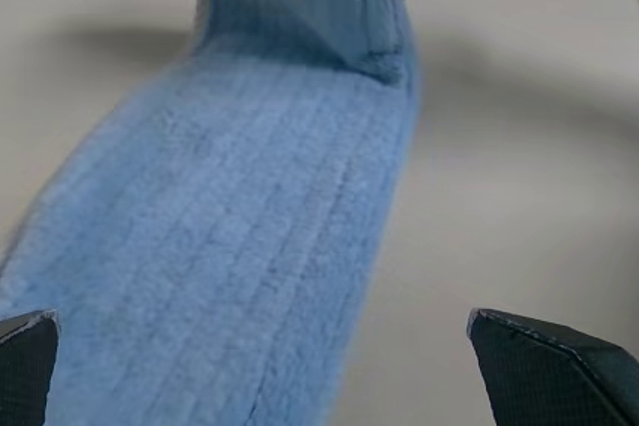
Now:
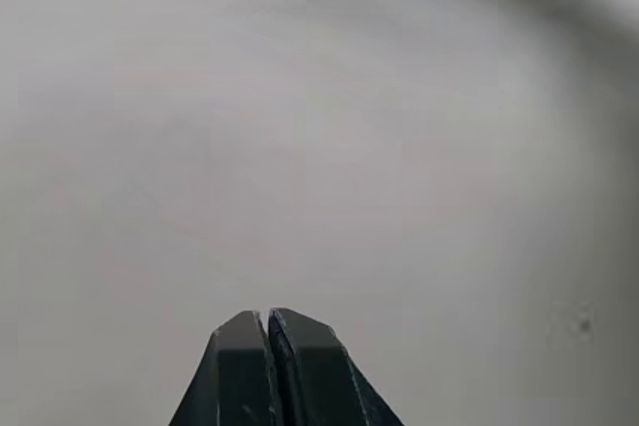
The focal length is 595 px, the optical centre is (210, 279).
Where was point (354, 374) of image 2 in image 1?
on the gripper
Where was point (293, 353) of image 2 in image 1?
on the gripper
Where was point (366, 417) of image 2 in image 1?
on the gripper
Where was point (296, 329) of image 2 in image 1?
on the gripper
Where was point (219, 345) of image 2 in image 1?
on the gripper
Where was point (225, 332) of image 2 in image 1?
on the gripper
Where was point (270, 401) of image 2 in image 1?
on the gripper
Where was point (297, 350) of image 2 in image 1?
on the gripper
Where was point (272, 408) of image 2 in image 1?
on the gripper
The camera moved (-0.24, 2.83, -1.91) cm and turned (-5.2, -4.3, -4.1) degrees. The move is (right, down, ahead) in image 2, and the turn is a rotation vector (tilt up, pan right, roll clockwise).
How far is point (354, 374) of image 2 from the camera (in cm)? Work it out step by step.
Same point in image 1: it moves with the camera, so can't triangulate
Depth: about 7.3 cm
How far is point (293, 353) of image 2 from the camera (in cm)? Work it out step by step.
Same point in image 1: it moves with the camera, so can't triangulate
Depth: about 7.5 cm
